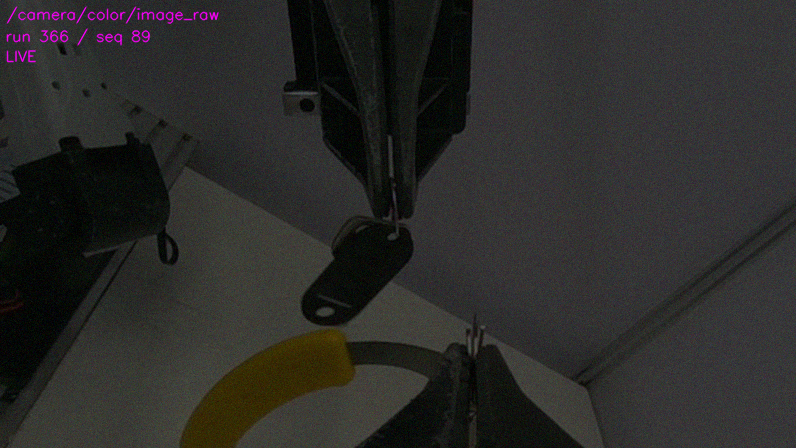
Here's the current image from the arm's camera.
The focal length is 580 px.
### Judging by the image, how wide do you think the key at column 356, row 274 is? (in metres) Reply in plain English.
A gripper closing on the key at column 356, row 274 needs an opening of about 0.021 metres.

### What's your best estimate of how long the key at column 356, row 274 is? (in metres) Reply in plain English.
Taking its longest dimension, the key at column 356, row 274 measures about 0.045 metres.

